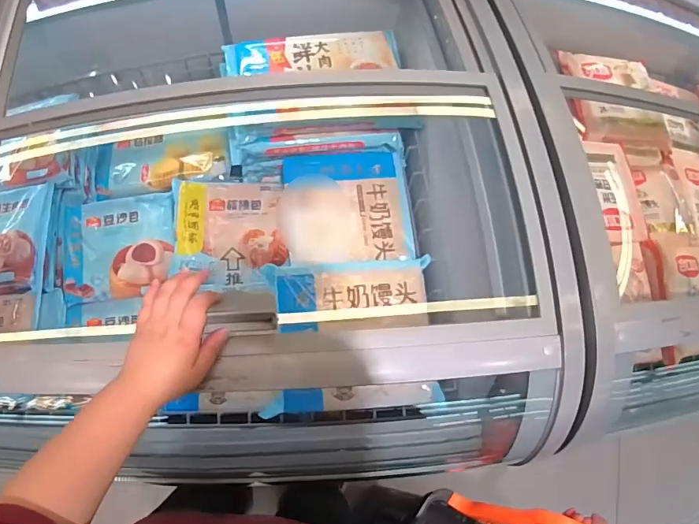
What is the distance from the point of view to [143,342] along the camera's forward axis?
0.416m

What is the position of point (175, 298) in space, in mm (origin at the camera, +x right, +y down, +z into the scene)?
(-162, 34, 436)

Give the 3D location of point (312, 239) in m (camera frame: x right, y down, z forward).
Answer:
(-0.061, -0.037, 0.812)

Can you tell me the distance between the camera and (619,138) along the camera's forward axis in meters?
0.829

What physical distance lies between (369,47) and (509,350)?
557 mm

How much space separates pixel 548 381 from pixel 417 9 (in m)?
0.585

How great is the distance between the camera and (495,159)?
1.943ft

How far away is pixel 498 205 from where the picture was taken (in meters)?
0.592

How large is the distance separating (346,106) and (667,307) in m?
0.552

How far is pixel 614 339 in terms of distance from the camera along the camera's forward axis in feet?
1.648

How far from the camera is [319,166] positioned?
83.9 centimetres

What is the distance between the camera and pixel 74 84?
81.6cm

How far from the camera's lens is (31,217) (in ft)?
2.316

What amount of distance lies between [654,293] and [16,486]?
0.922 metres

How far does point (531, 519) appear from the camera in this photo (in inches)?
19.85

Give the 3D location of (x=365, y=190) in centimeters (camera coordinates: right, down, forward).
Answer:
(3.0, -12.0, 82.8)
